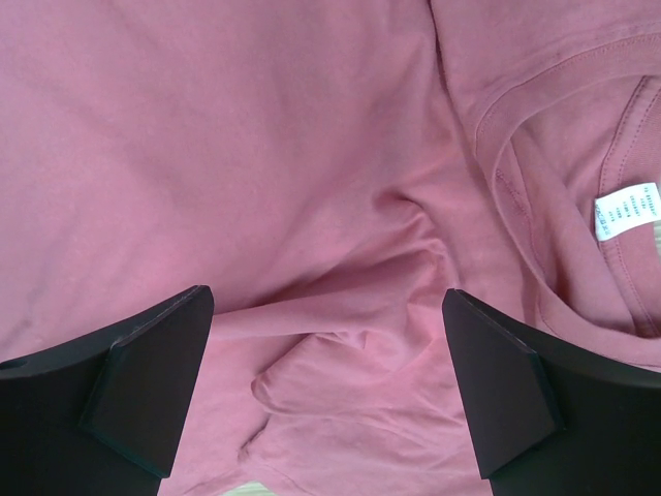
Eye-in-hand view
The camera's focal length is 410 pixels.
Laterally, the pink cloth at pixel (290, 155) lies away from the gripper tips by 2.4 centimeters left.
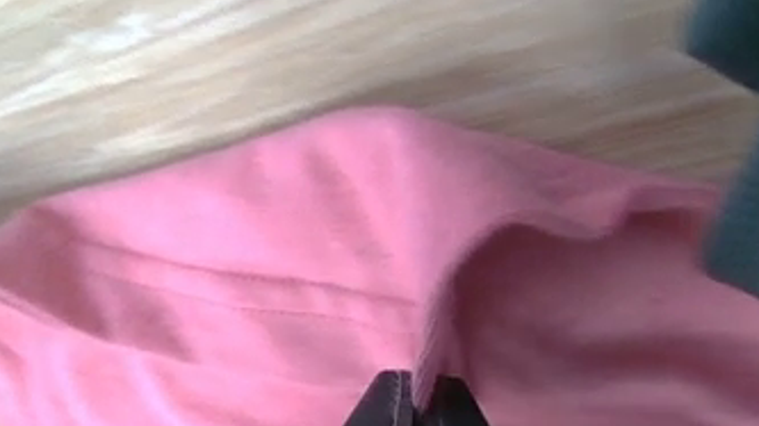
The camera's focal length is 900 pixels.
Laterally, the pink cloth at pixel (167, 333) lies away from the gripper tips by 5.4 centimeters left.
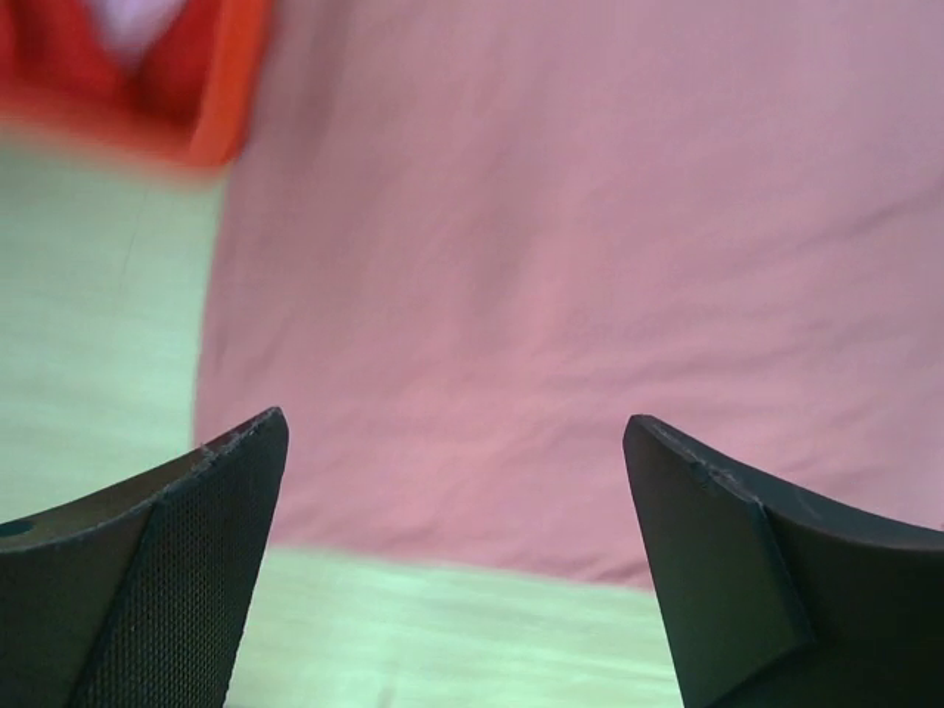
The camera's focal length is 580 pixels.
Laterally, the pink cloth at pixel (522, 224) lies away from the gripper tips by 3.1 centimeters right.
